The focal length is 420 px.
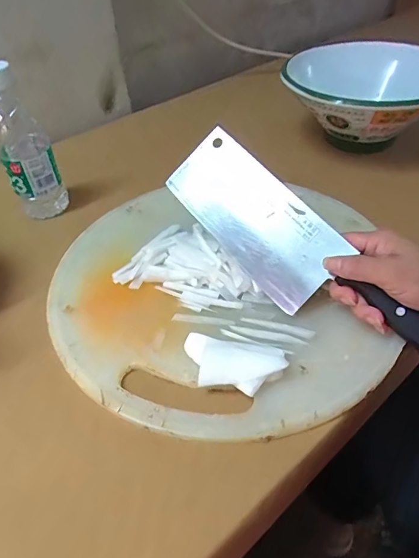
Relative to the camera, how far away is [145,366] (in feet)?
1.17

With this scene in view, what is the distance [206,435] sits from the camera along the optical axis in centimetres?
30.9

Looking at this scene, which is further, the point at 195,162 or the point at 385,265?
the point at 195,162

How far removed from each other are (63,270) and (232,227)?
180 mm

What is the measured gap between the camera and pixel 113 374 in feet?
1.15

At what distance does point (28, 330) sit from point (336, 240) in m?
0.29

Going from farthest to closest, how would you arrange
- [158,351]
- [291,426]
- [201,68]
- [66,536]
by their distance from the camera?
1. [201,68]
2. [158,351]
3. [291,426]
4. [66,536]

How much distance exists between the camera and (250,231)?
0.39 m

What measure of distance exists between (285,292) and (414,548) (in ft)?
0.91

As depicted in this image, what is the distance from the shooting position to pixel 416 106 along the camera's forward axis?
48.5 centimetres

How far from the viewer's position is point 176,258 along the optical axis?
42.9 centimetres

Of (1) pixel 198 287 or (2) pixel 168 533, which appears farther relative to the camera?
(1) pixel 198 287

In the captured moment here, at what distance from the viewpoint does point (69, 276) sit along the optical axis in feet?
1.40

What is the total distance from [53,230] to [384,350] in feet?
1.41

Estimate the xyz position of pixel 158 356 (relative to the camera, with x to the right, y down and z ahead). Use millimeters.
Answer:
(-44, 66, 360)

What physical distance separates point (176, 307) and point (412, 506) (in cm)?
37.6

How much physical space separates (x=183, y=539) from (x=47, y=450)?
0.401 feet

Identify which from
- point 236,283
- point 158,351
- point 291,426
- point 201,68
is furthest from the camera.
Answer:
point 201,68

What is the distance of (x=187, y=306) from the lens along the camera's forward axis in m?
0.40

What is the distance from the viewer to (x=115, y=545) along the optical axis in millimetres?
270

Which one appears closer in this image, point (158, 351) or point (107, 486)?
point (107, 486)

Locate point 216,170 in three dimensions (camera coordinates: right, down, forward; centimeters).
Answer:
(0.7, -10.6, 41.3)

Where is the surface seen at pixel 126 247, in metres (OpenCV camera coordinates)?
(-0.091, -0.034, 0.464)
